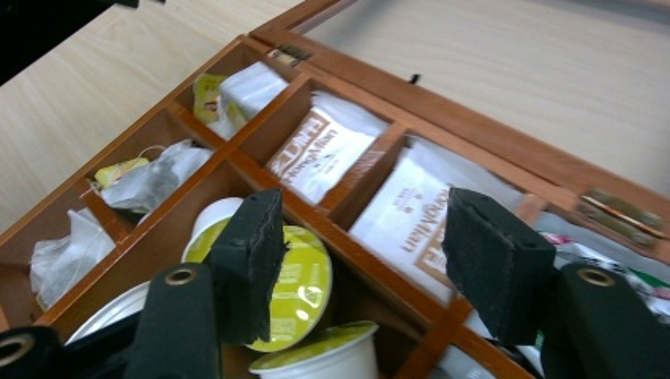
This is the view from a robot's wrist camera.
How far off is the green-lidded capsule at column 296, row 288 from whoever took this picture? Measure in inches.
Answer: 5 in
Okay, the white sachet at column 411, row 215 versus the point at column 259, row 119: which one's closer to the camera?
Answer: The white sachet at column 411, row 215
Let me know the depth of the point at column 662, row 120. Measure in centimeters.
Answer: 19 cm
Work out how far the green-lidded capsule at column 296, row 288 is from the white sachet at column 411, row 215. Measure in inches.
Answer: 2 in
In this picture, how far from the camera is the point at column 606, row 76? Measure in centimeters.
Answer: 21 cm
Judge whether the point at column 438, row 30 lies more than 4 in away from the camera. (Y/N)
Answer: Y
